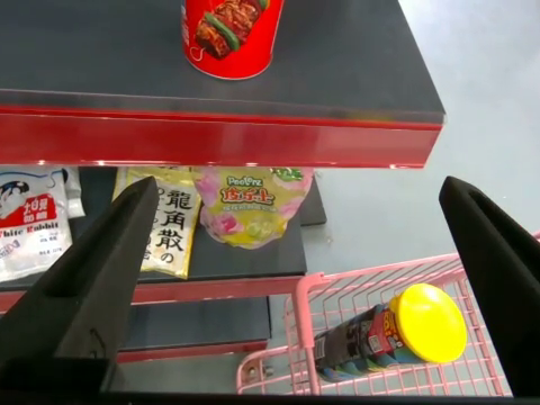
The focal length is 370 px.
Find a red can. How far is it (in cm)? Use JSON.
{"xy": [228, 26], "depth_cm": 21.4}
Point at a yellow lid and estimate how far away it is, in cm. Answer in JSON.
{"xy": [431, 324], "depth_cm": 32.1}
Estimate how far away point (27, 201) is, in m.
0.58
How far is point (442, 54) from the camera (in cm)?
194.2
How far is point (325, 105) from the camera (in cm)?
25.9
